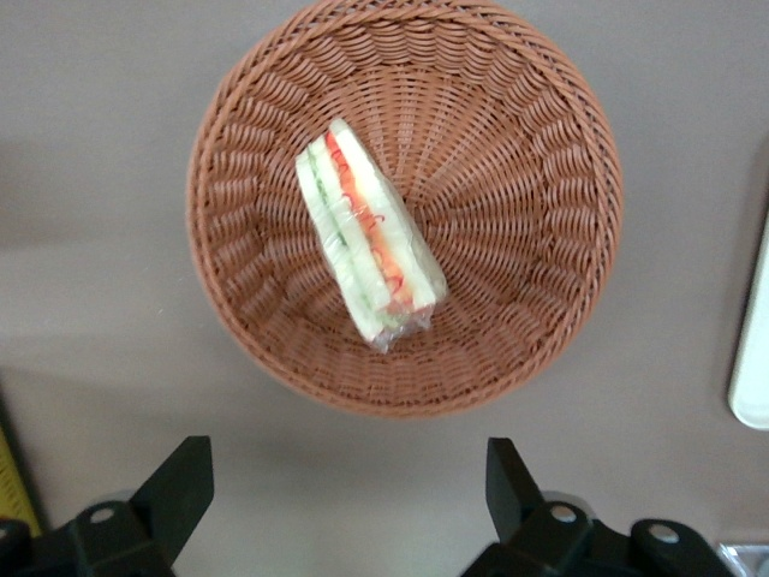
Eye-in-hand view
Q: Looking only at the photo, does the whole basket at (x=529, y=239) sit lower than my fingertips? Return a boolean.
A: false
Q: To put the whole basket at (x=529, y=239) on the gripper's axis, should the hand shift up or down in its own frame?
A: up
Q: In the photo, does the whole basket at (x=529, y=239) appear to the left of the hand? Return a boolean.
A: false
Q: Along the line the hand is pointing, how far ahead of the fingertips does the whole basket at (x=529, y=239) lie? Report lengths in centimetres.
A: approx. 20.4 centimetres
